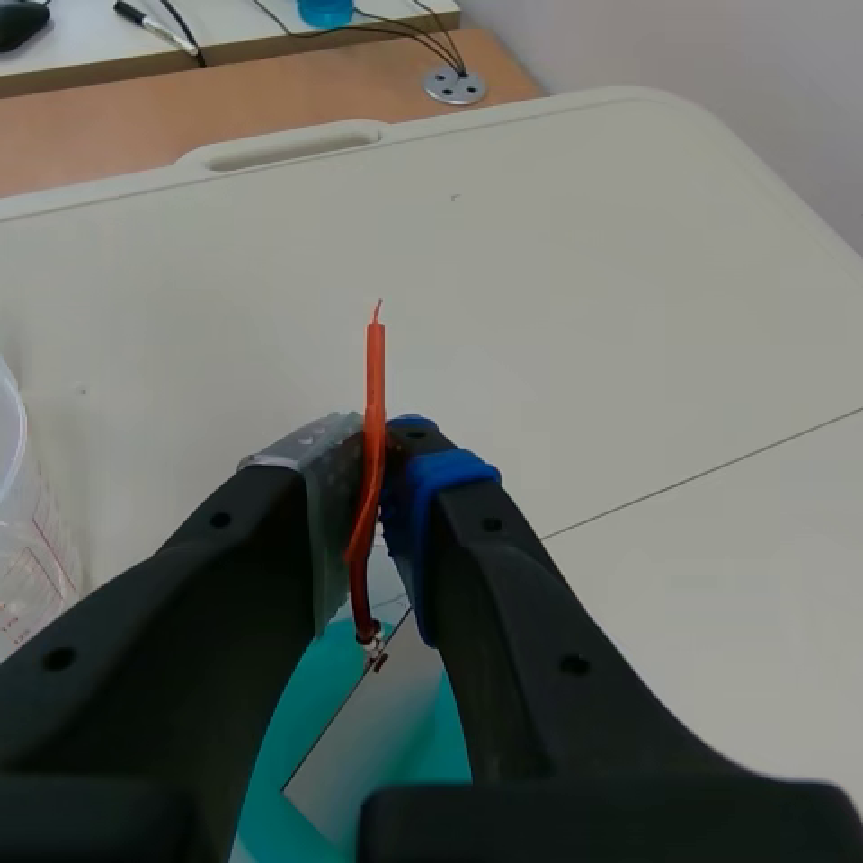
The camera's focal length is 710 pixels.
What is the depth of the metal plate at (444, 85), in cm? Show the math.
Physical size ≈ 7.3 cm
Opposite edges: (425, 80), (486, 94)
Size in pixels = √((486 − 425)² + (94 − 80)²) = 63 px
Depth = focal length × physical size ÷ size in pixels = 710 × 7.3 ÷ 63 = 82.3 cm
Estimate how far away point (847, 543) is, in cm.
29.4
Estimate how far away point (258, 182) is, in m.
0.38
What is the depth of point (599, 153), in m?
0.42
